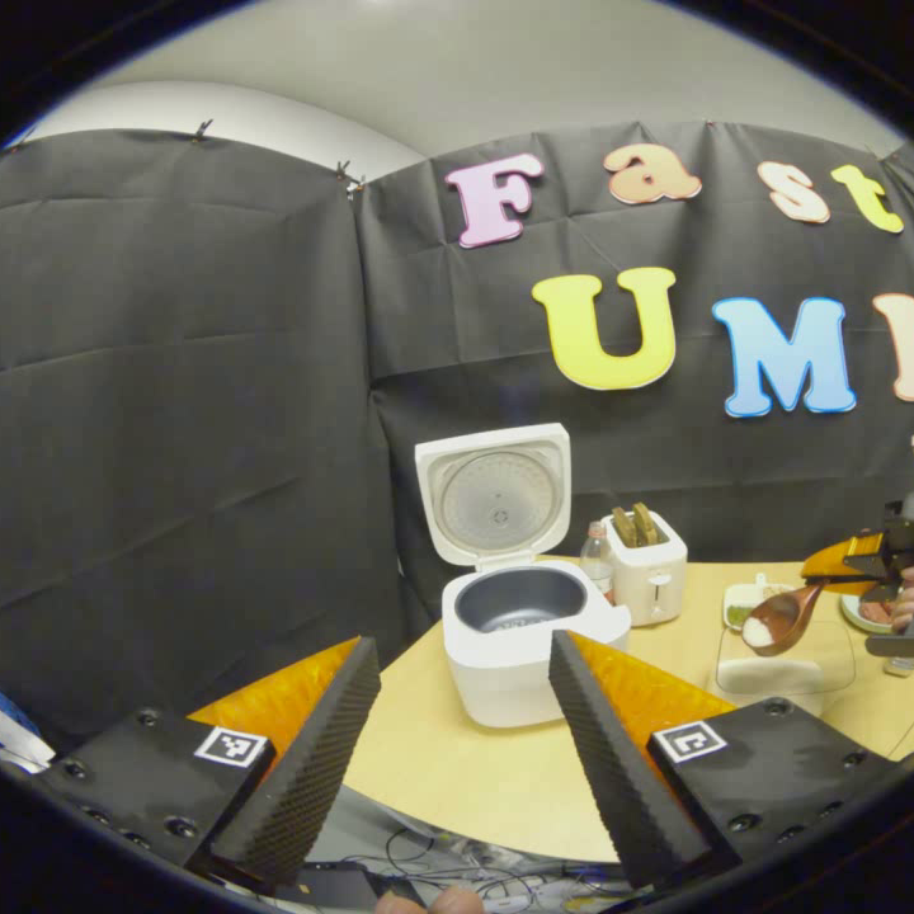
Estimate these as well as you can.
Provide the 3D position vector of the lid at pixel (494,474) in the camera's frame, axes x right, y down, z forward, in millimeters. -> (55, 22, 662)
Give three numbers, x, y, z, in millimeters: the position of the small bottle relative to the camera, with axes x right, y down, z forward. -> (244, 180, 689)
